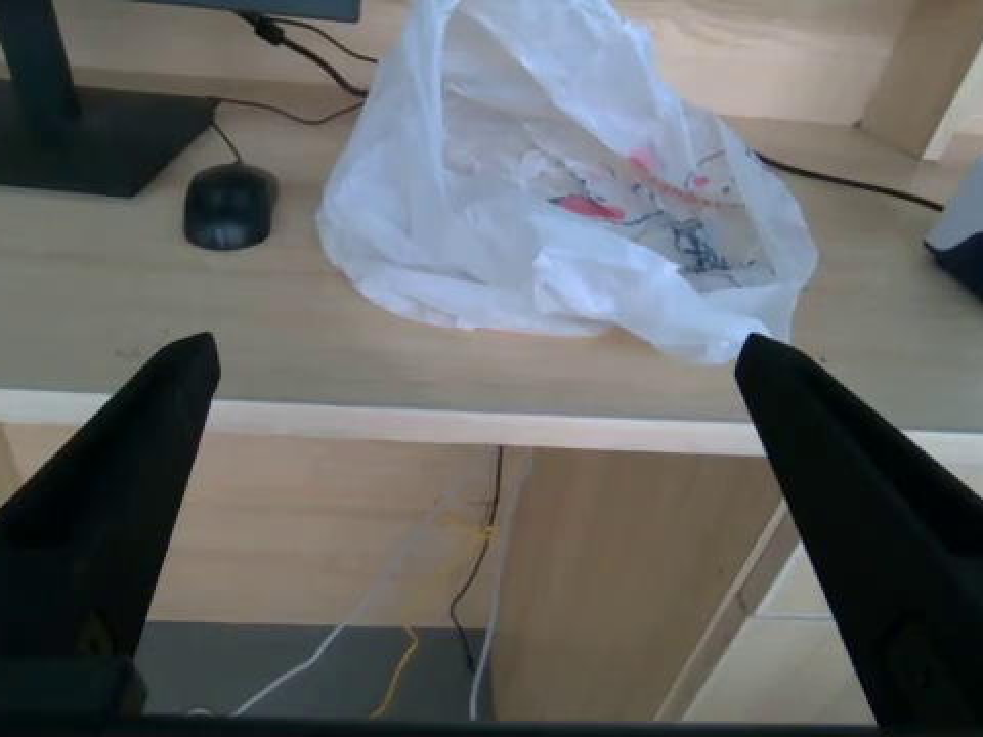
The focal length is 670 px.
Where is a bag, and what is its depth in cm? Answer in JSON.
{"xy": [568, 185], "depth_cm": 49.3}
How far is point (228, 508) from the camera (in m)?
1.011
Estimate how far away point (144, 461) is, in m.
0.096
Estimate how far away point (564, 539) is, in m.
0.747
